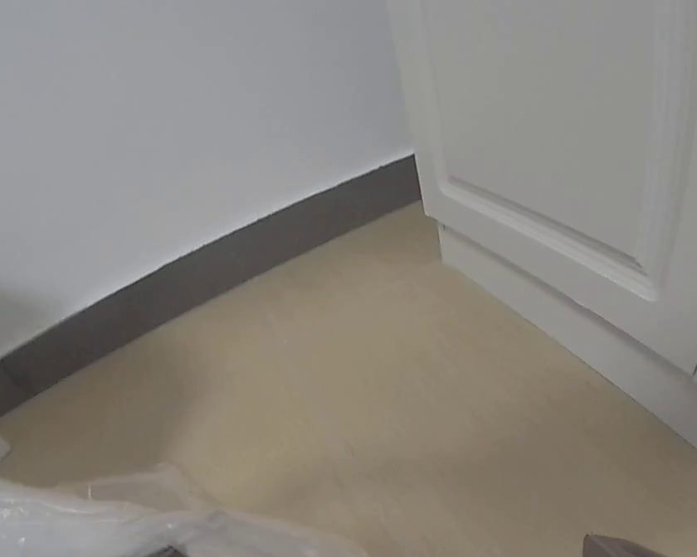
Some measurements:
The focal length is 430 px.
[request] What's the camera depth reading for point 279,259? Use centimetres. Leave out the unit.
[reply] 75
[request] I wonder if point 285,230 is further away from the camera than point 649,346.
[reply] Yes.
[request] Checking: how far is point 130,205 from my camera right now? Use centimetres. Leave out the unit.
[reply] 61
[request] Let me know the depth of point 382,322. Use centimetres. Leave out the unit.
[reply] 57
[request] need distance point 382,322 to point 649,346
Use centimetres. Leave out the unit.
[reply] 33
